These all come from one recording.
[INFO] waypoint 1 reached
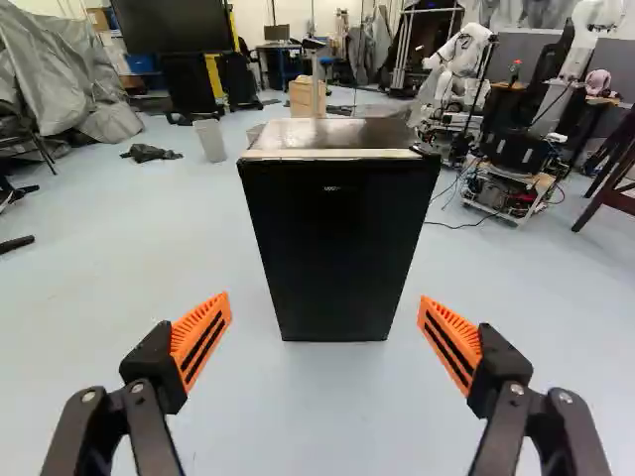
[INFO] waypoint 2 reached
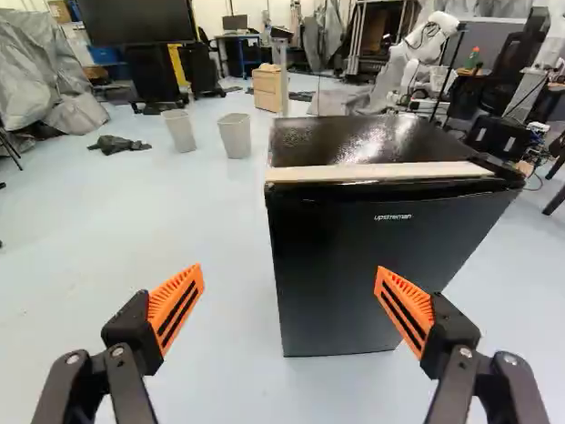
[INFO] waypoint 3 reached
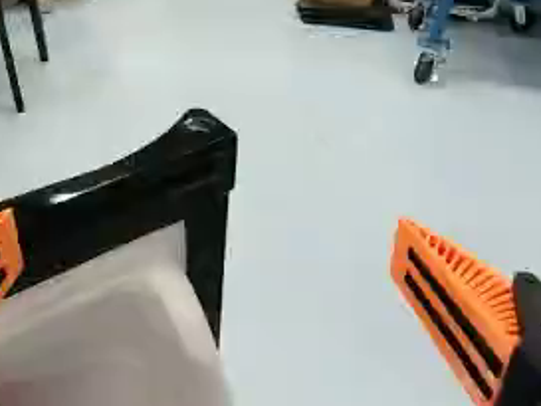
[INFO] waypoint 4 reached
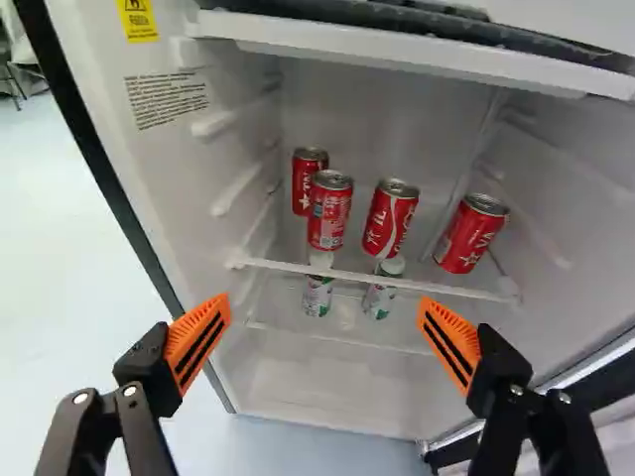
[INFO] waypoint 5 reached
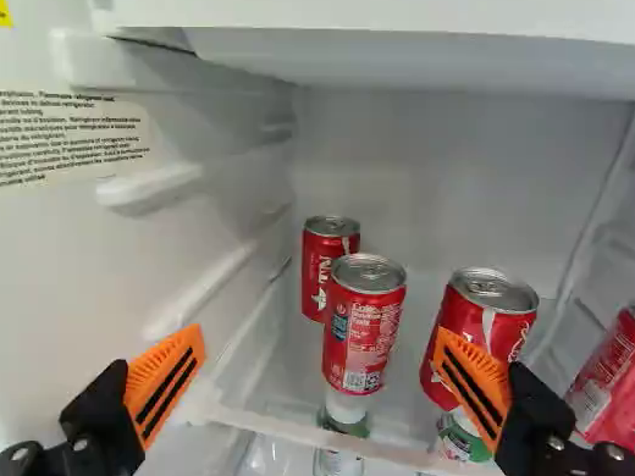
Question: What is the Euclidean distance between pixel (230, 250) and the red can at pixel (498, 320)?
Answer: ~21 cm

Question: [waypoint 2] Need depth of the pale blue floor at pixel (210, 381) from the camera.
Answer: The camera is 79 cm from the pale blue floor at pixel (210, 381).

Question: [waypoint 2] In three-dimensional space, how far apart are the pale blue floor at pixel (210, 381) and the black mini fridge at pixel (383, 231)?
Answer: Looks like 85 cm.

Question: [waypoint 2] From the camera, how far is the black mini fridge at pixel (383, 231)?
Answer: It's about 43 cm away.

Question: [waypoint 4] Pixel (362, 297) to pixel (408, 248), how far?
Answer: Close to 19 cm.

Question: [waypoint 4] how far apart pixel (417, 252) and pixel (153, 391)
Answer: Best guess: 59 cm.

